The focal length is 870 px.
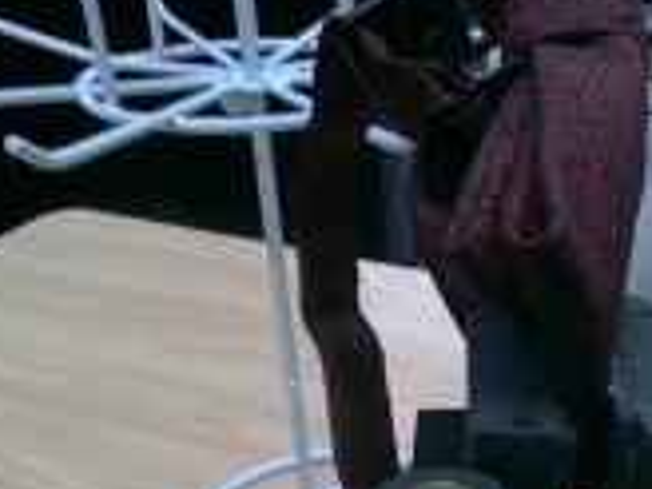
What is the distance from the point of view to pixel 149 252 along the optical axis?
0.65 metres

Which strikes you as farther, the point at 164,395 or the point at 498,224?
the point at 164,395

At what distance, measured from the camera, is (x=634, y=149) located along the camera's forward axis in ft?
0.30

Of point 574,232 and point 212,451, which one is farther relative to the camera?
point 212,451

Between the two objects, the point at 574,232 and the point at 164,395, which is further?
the point at 164,395

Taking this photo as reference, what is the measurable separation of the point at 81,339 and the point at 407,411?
21.5 centimetres

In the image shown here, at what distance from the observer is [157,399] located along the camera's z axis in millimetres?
481

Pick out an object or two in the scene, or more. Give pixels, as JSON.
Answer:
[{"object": "tie", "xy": [542, 172]}]

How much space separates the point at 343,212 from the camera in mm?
138

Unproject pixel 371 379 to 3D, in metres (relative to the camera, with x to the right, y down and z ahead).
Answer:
(0.008, 0.022, 0.143)

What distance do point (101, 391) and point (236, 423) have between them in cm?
8.7

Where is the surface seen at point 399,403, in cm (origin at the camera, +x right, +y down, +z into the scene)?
(3.9, 8.3, 44.9)

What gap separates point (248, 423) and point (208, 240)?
229mm

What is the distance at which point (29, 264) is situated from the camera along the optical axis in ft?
2.15

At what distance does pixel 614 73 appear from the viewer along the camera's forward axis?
93mm

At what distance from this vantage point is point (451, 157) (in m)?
0.11

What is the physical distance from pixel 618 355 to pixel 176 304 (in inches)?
19.80

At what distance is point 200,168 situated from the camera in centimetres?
159.8
